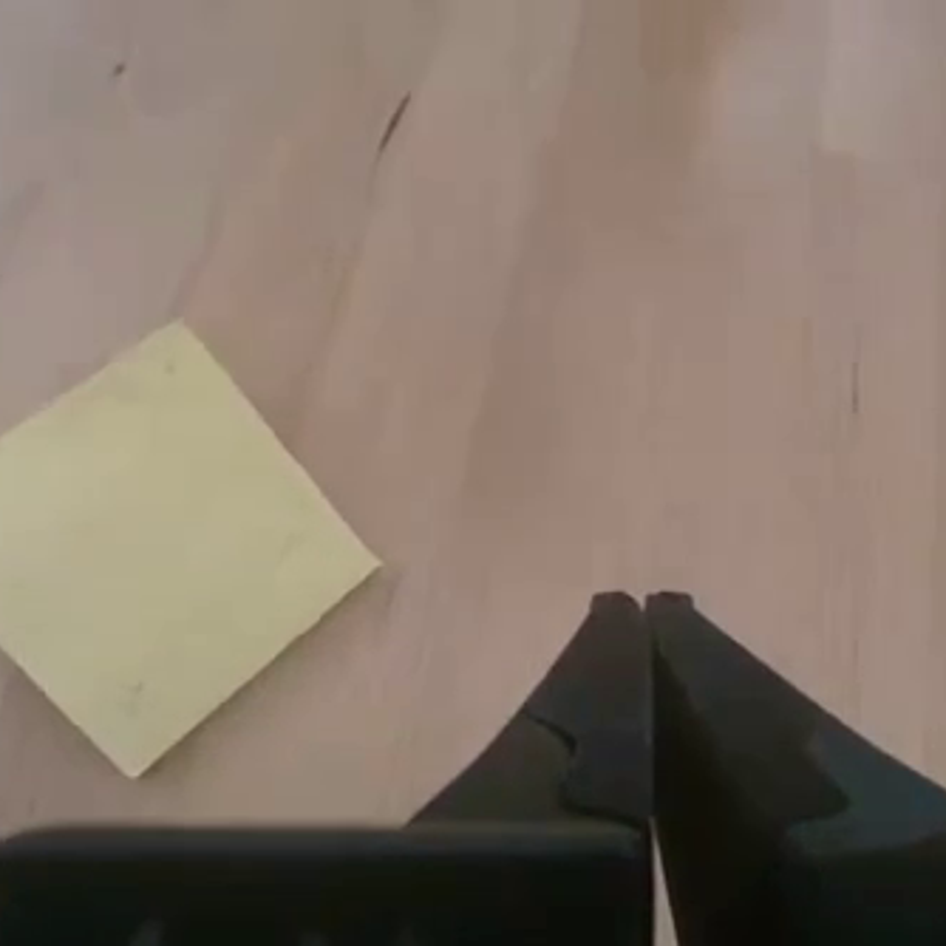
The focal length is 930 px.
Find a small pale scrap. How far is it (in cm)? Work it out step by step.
Position in the image: (134, 539)
Opposite edges: (5, 652), (267, 426)
Apparent span = √((267 - 5)² + (652 - 426)²) = 346 px
Physical span ≈ 7.5 cm
Depth = focal length · physical span / apparent span = 930 · 7.5 / 346 = 20.2 cm
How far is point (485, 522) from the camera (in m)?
0.255
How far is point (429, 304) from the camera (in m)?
0.278
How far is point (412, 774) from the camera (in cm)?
22.7
